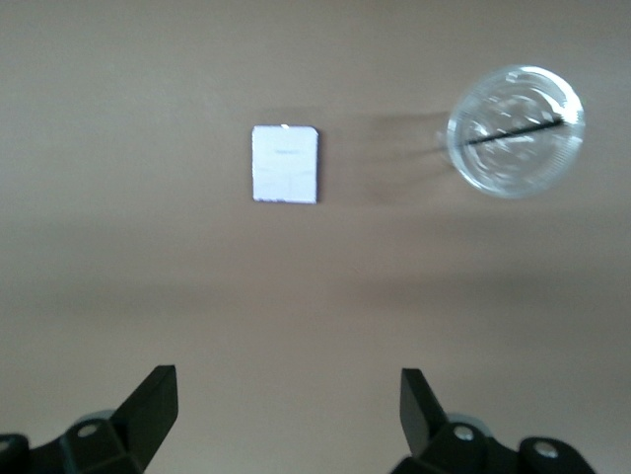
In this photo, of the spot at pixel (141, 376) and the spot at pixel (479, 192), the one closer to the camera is the spot at pixel (479, 192).
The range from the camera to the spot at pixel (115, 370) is 21.1 inches.
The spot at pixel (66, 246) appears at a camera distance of 19.7 inches.
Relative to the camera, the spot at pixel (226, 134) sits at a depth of 17.8 inches.
